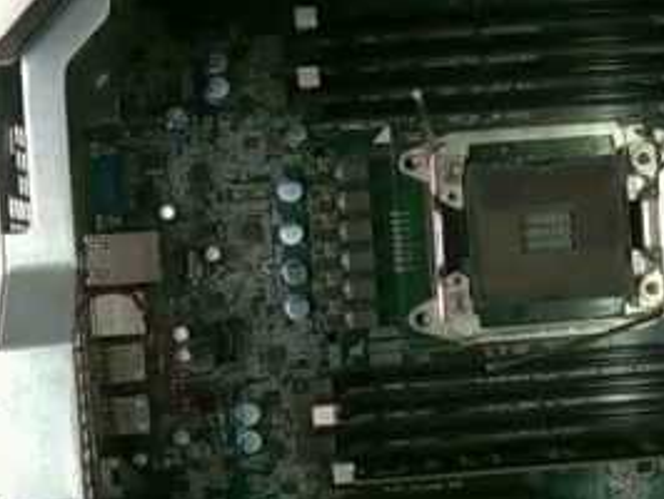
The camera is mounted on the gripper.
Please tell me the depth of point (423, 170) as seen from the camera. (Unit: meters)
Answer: That's 0.356 meters.
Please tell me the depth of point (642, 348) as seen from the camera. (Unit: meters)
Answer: That's 0.364 meters.
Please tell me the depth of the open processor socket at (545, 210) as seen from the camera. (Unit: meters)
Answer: That's 0.360 meters.
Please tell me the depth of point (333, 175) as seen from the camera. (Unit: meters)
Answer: That's 0.353 meters.
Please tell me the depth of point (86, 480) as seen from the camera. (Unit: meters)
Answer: That's 0.200 meters.
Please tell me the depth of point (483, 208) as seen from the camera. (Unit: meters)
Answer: That's 0.357 meters.
